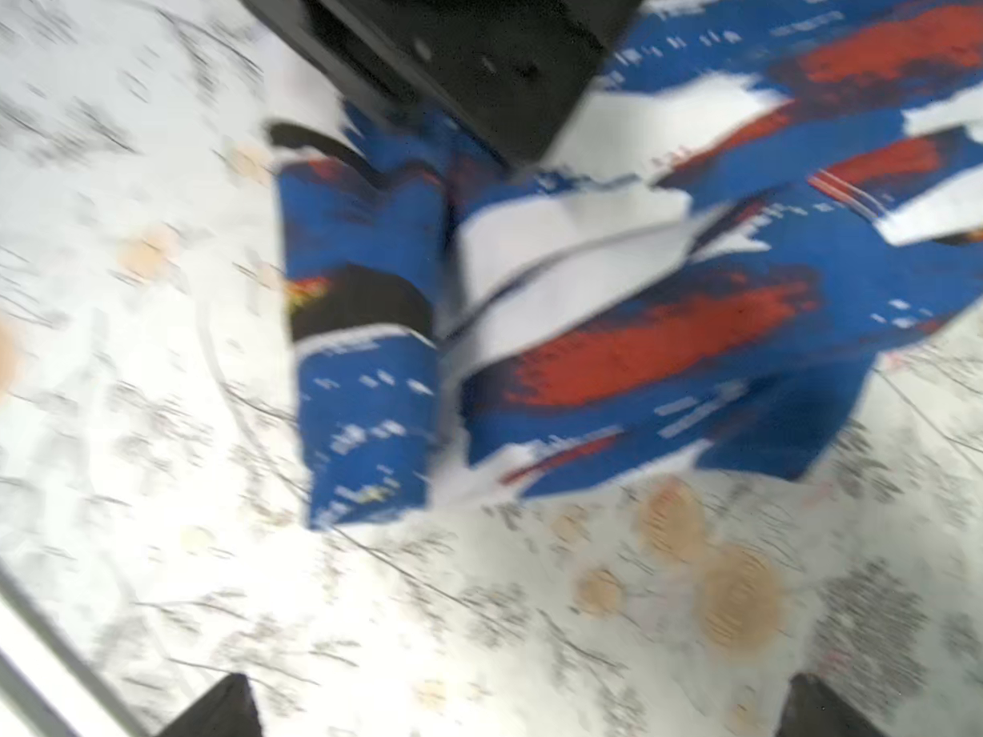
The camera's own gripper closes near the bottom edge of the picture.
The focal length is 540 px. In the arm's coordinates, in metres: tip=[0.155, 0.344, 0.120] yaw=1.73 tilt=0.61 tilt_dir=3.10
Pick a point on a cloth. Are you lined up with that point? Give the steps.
Cloth: at (859, 131)
Where the gripper would land if lowered straight down: (483, 581)
Gap right in the image: about 0.149 m
Gap up in the image: about 0.166 m
Image right, in the arm's axes = (cos(yaw), sin(yaw)) = (cos(1.73), sin(1.73)) = (-0.159, 0.987)
Image up, in the arm's axes = (-sin(yaw), cos(yaw)) = (-0.987, -0.159)
Move = gap right * image right + gap up * image up = 0.149 * (-0.159, 0.987) + 0.166 * (-0.987, -0.159) = (-0.188, 0.121) m
New position = tip + move = (0.155, 0.344) + (-0.188, 0.121) = (-0.033, 0.465) m
Distance to move = sqrt((-0.188)^2 + 0.121^2) = 0.224 m
Lined up (within 0.02 m)? 0.224 >= 0.02, so no
